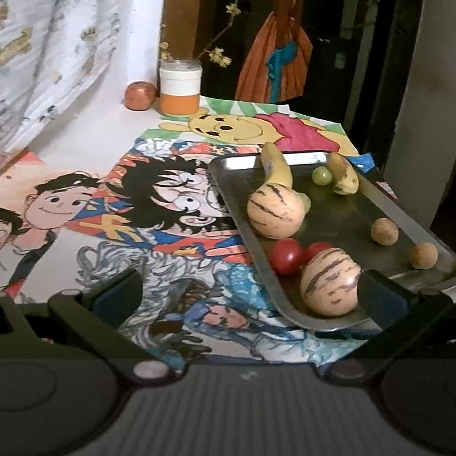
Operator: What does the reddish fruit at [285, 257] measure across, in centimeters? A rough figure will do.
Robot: 3
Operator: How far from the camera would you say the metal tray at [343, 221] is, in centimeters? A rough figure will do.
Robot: 37
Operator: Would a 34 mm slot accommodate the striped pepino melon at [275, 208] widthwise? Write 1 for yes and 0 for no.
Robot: 0
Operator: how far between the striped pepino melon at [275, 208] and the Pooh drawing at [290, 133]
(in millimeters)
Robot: 364
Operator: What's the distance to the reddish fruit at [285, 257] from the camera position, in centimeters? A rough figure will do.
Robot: 28
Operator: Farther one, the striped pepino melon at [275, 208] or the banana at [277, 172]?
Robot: banana
